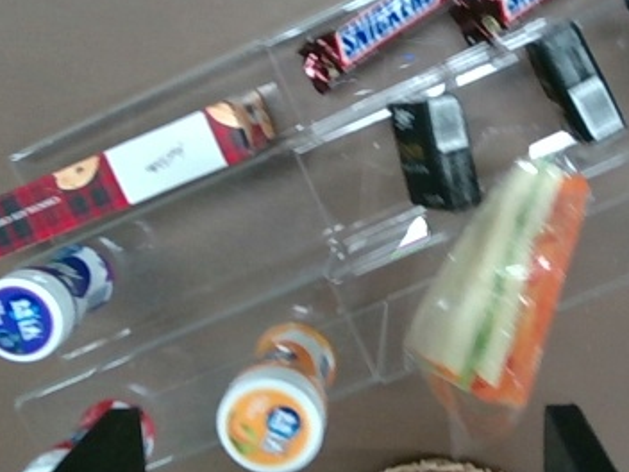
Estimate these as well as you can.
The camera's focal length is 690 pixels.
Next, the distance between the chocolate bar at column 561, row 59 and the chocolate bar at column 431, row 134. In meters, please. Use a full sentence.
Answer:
The distance from the chocolate bar at column 561, row 59 to the chocolate bar at column 431, row 134 is 0.089 meters.
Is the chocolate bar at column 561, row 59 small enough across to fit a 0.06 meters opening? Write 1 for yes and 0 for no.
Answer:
1
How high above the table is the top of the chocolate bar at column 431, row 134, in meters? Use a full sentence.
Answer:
Measured up from the table, the highest point of the chocolate bar at column 431, row 134 is at 0.147 meters.
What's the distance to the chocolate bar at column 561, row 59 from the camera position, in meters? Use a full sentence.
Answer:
From the viewpoint of this photo, the chocolate bar at column 561, row 59 is 0.408 meters away.
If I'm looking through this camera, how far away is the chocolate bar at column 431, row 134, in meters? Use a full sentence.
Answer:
The distance between the lens and the chocolate bar at column 431, row 134 is 0.418 meters.
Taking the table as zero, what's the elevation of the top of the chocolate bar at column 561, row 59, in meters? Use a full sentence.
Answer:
Measured up from the table, the highest point of the chocolate bar at column 561, row 59 is at 0.151 meters.
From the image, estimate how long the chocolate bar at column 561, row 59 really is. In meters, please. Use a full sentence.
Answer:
The maximum extent of the chocolate bar at column 561, row 59 is roughly 0.070 meters.
